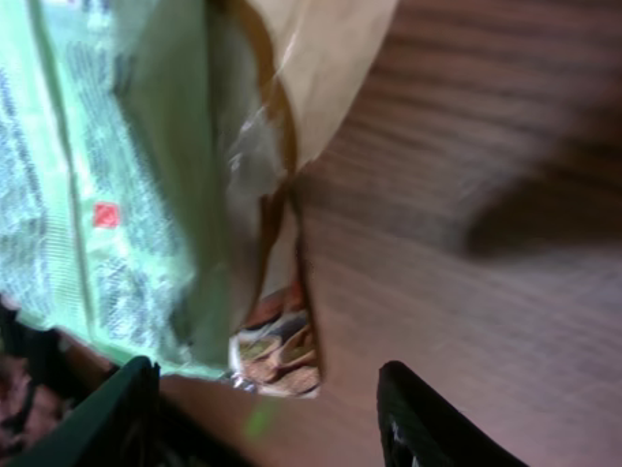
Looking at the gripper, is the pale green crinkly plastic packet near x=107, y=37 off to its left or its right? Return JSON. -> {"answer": "left"}
